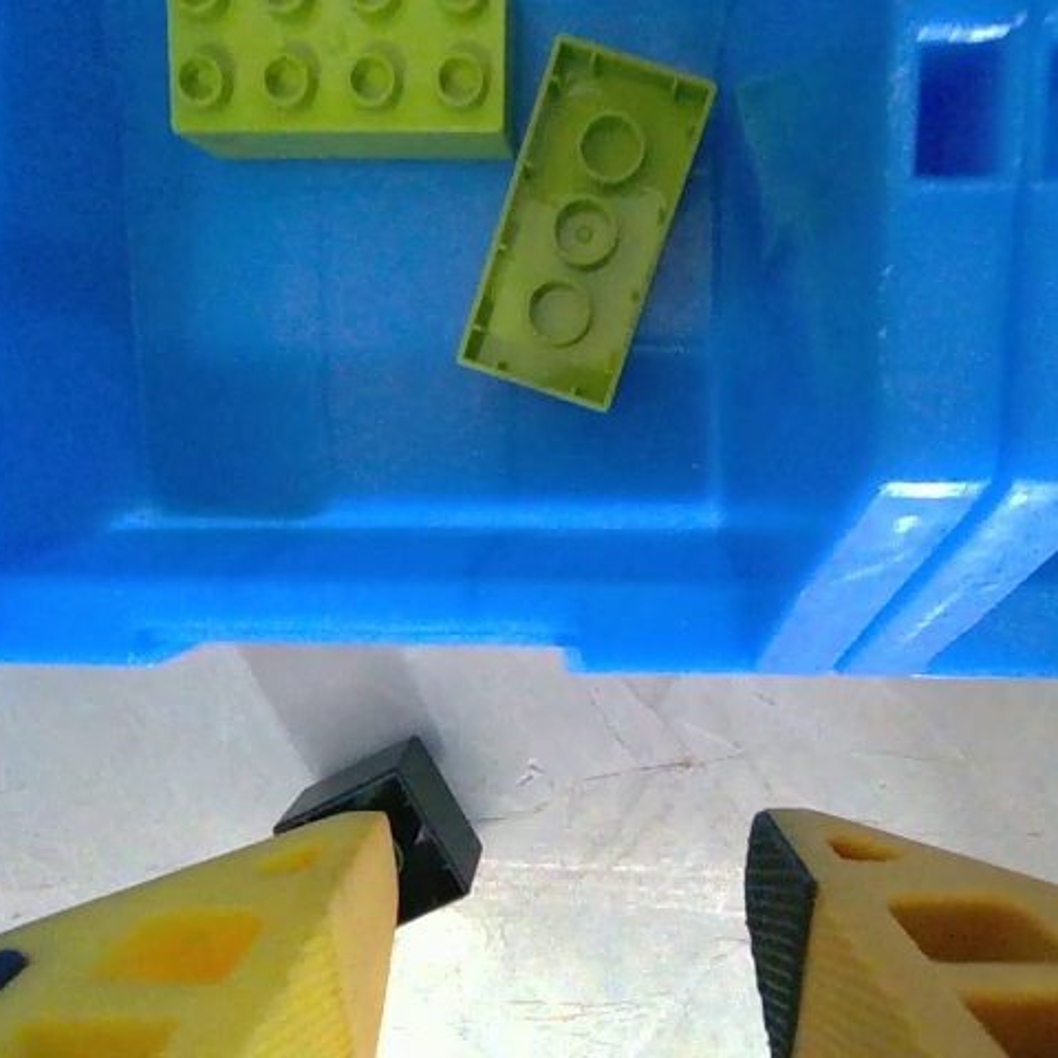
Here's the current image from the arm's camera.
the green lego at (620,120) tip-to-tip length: 6.4 cm.
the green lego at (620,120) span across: 3.1 cm.
